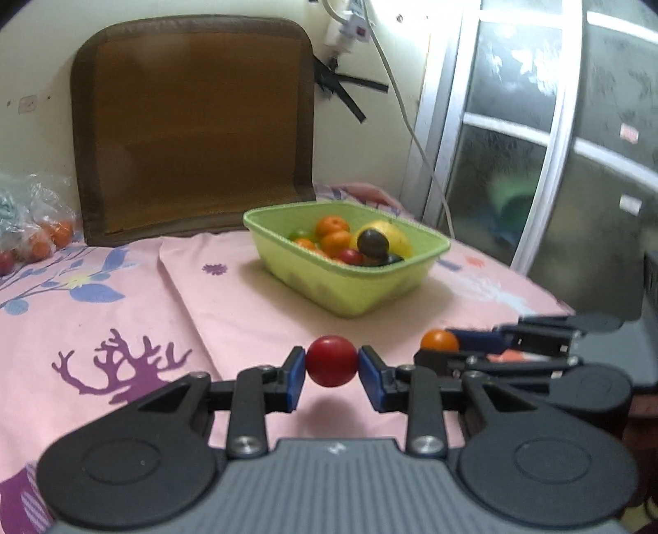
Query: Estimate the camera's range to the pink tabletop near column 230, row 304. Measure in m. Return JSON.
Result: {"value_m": 0.244}
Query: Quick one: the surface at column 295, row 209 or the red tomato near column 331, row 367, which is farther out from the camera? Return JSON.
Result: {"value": "surface at column 295, row 209"}
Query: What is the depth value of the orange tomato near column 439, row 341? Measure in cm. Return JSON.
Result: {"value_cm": 20.2}
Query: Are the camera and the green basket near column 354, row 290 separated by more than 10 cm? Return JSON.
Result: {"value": true}
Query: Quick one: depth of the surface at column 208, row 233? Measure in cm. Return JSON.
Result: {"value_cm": 36.4}
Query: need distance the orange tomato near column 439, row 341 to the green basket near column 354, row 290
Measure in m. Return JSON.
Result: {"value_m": 0.073}
